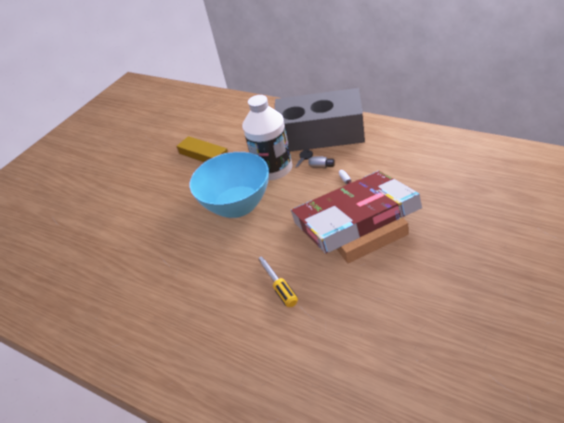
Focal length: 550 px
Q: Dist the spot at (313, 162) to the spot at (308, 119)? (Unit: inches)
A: roughly 3 inches
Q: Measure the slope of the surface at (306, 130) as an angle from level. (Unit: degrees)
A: roughly 90 degrees
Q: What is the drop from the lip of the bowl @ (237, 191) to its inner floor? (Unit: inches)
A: roughly 2 inches
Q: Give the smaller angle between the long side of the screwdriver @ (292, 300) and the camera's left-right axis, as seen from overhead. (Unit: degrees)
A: roughly 62 degrees
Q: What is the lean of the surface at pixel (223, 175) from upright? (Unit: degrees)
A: roughly 29 degrees
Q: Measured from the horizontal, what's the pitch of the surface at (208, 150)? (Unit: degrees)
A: roughly 0 degrees
